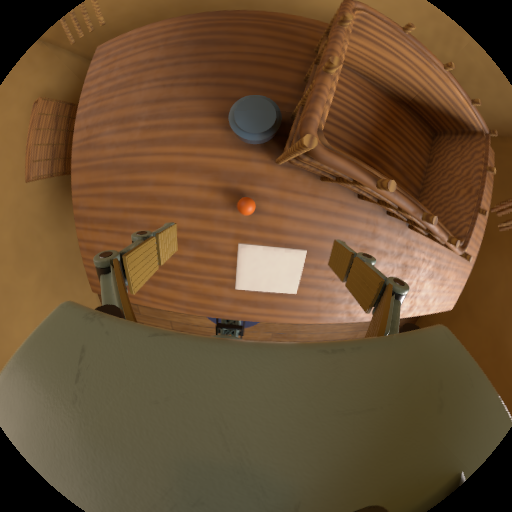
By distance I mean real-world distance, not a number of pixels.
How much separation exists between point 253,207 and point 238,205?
0.03 metres

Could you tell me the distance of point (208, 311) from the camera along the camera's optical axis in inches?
22.09

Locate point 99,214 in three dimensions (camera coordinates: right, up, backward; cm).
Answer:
(-48.7, 12.9, -42.2)

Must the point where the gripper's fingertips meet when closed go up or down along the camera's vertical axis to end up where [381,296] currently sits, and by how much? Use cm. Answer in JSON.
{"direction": "down", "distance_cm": 4.5}

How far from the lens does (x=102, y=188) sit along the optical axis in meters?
0.39

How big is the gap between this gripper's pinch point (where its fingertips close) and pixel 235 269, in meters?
0.31

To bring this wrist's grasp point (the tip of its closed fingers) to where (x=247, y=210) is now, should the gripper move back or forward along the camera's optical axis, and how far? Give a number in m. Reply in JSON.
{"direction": "forward", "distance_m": 0.197}

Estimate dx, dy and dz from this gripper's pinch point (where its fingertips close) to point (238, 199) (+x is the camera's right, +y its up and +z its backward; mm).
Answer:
(-41, 121, -224)

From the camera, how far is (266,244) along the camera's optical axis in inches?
18.54

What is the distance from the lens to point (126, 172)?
1.247 ft

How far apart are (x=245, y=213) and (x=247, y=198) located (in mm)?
34

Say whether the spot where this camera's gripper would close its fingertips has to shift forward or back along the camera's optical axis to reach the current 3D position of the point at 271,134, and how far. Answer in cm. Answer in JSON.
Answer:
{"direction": "forward", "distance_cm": 12.3}

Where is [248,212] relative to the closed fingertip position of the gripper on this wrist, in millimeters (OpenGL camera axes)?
(-16, 83, -202)

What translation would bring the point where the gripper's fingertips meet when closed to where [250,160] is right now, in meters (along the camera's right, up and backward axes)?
(-0.012, 0.206, -0.187)

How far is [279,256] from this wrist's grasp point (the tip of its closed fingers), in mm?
288

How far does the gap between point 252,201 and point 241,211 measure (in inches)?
1.30

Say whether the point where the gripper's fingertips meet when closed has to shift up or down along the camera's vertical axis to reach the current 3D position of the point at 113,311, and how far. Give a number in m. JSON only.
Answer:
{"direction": "down", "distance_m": 0.027}

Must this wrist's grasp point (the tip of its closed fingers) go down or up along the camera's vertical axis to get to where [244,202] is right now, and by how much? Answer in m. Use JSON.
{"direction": "up", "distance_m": 0.103}

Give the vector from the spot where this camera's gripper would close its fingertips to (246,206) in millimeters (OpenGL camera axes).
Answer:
(-20, 94, -192)

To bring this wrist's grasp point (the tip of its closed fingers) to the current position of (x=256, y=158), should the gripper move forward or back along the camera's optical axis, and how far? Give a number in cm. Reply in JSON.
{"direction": "forward", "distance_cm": 18.5}
